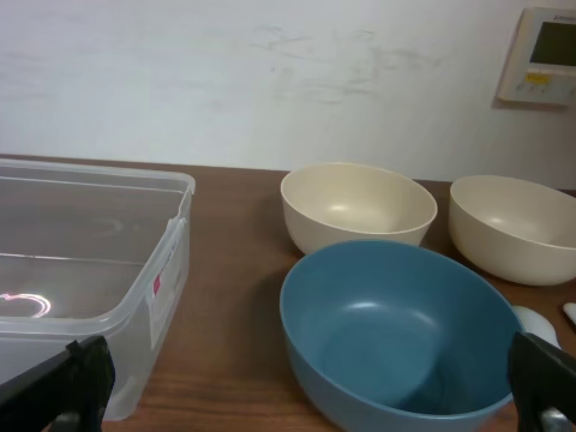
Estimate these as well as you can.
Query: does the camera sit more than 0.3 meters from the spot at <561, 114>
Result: Yes.
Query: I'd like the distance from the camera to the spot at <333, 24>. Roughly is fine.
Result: The depth is 0.53 meters.
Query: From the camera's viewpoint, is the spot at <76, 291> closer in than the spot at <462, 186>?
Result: Yes.
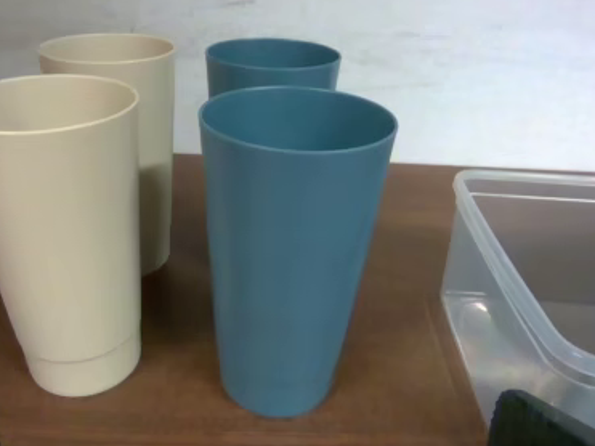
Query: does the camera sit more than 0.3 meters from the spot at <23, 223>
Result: No.
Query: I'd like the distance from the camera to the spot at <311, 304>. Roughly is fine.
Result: The depth is 0.25 meters.
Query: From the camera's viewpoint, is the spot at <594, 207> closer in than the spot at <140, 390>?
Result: No.
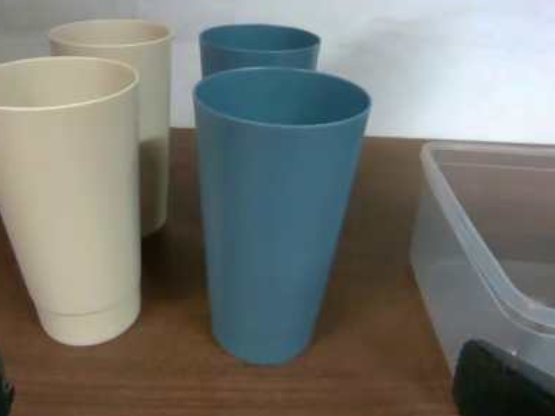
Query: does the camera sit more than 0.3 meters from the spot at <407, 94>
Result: Yes.
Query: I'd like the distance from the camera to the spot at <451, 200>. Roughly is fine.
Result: The depth is 0.30 meters.
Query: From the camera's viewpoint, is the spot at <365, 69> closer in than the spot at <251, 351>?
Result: No.
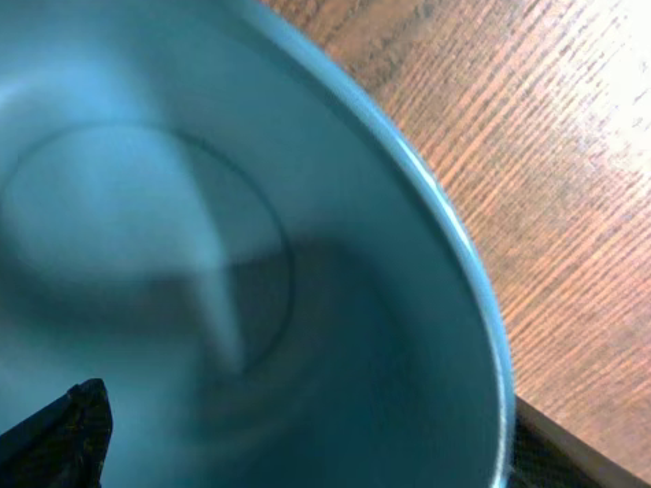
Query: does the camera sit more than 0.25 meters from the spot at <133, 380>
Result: No.
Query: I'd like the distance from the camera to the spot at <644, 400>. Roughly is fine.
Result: The depth is 0.15 meters.
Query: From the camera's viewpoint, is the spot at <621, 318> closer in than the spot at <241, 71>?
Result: No.
